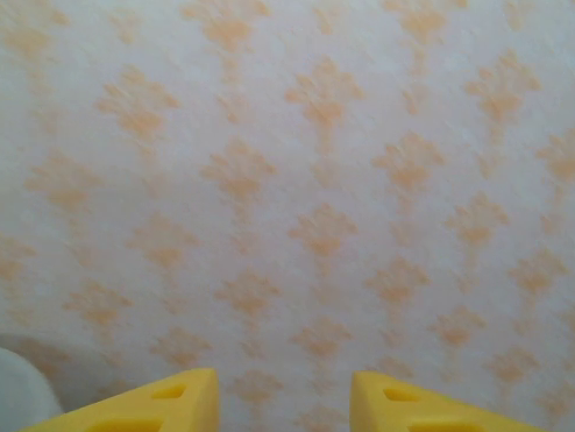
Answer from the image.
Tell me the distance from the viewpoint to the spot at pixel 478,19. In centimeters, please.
About 34.1 cm.
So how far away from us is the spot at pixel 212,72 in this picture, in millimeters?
About 340 mm.
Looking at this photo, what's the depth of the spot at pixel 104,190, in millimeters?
About 373 mm.
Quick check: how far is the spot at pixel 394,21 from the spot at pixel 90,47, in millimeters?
About 220 mm.
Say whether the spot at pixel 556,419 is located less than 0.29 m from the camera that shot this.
No.
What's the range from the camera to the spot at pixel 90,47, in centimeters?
About 32.4 cm.
